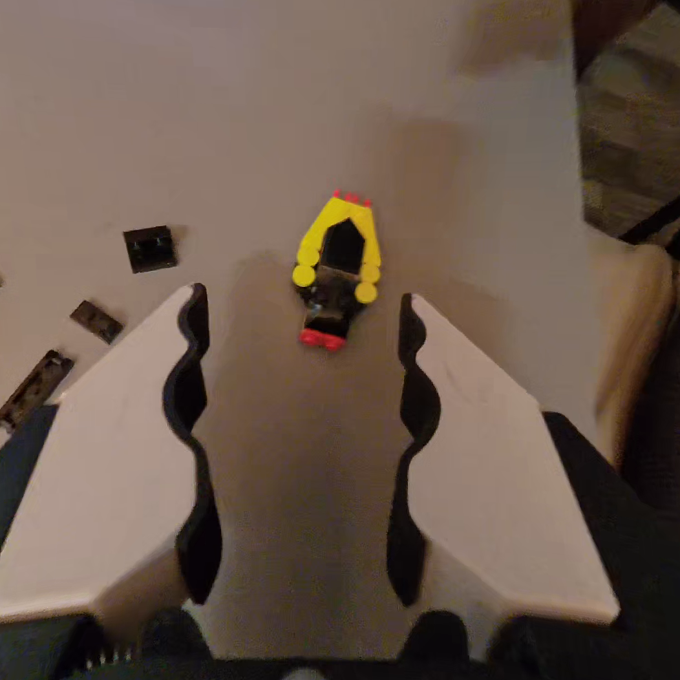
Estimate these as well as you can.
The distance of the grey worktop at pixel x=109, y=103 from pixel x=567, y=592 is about 22.5 centimetres.
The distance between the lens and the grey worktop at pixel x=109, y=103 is 20.7 centimetres.
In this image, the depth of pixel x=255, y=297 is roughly 19.6 centimetres.
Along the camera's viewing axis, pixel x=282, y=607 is 16.3 centimetres out.
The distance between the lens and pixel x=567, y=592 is 6.5 centimetres.
